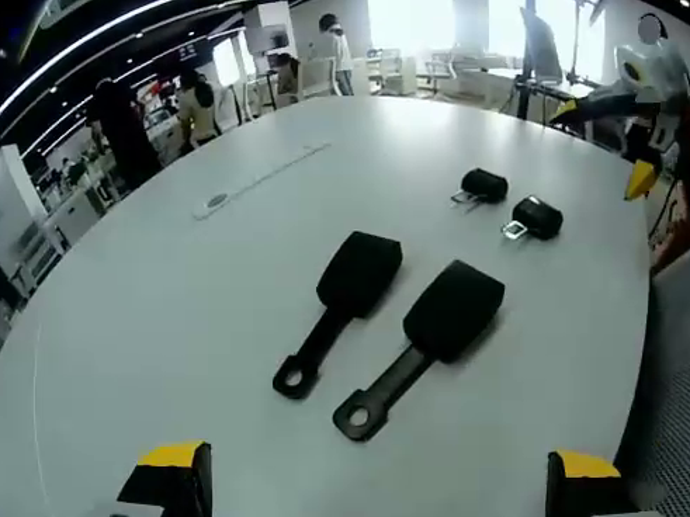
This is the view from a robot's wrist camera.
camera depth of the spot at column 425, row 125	0.548m
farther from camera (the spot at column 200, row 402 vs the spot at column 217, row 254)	the spot at column 217, row 254
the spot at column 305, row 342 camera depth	0.212m
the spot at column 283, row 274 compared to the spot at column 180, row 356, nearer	the spot at column 180, row 356
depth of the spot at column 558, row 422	0.135m
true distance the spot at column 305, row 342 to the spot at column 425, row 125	0.509m
